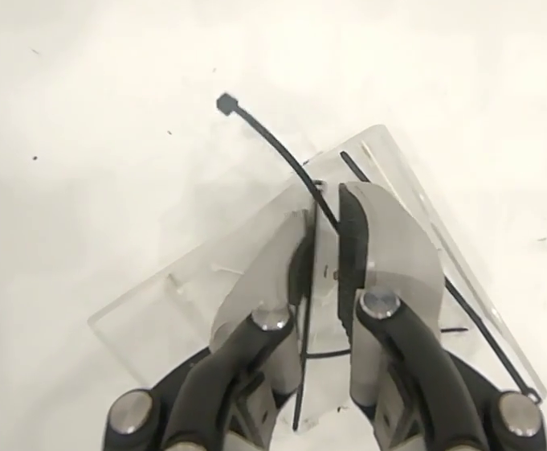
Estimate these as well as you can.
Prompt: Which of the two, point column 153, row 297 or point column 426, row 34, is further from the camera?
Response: point column 153, row 297

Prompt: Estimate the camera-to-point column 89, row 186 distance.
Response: 14.0 centimeters

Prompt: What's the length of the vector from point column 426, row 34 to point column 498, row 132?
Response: 4.3 centimeters

